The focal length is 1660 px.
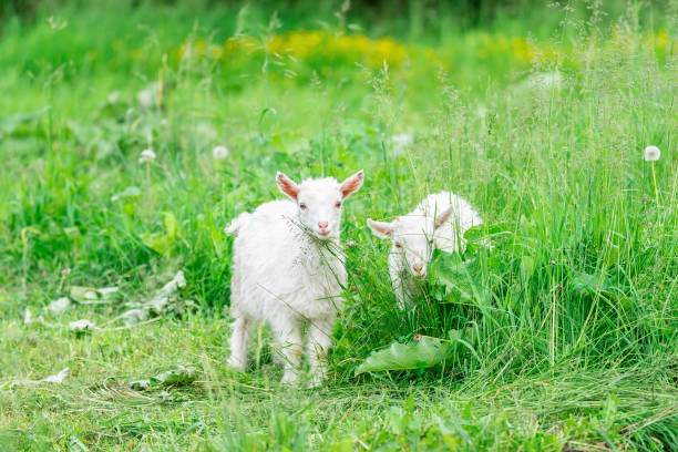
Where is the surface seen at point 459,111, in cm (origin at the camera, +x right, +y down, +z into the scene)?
(58, -55, 796)

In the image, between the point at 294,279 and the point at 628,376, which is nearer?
the point at 628,376

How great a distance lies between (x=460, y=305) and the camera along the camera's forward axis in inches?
276

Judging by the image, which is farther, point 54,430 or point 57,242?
point 57,242

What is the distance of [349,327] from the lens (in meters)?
7.45

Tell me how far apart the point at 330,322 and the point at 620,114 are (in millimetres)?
1712

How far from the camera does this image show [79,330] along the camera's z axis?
907 centimetres

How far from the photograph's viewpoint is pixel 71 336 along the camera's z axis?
9.13 metres

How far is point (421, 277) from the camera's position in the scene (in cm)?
711

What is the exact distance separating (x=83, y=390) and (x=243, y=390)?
0.75m

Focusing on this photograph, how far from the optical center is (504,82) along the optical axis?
1576 cm

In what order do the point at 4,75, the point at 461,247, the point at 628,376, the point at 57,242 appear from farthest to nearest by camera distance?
1. the point at 4,75
2. the point at 57,242
3. the point at 461,247
4. the point at 628,376

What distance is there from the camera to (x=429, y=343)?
6.73 metres

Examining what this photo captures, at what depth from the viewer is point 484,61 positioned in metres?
18.7

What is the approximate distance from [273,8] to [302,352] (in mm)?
18743

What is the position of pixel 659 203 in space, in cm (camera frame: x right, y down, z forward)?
(151, -11, 782)

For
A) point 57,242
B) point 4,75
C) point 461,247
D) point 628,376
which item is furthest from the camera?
point 4,75

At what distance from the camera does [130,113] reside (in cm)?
1254

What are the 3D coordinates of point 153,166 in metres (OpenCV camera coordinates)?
(-1.36, -0.44, 12.23)

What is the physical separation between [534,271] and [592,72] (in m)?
1.24

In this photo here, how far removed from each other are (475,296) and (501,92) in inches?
150

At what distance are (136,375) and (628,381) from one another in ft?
8.72
